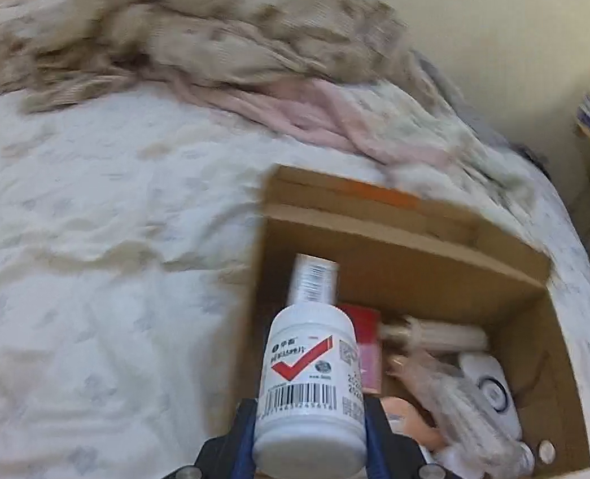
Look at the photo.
Next: point (127,212) or point (44,363), which is closer to the camera?
Point (44,363)

I'd like to know the distance between point (127,212) and point (346,72).
Approx. 18.6 in

What's the range from the camera to point (439,90)?
Approx. 30.9 in

Could you estimate how far point (455,110) is from the camera?
Approx. 31.7 in

Could you work out the distance between point (455,110) and point (44,363)?
Approx. 37.9 in

Tell me if point (114,298) is beyond 7 in from the camera.
Yes

Is point (540,184) less than 10 in from the camera?
No

From this vantage point, how far off is point (346,72)?
Approx. 24.0 in

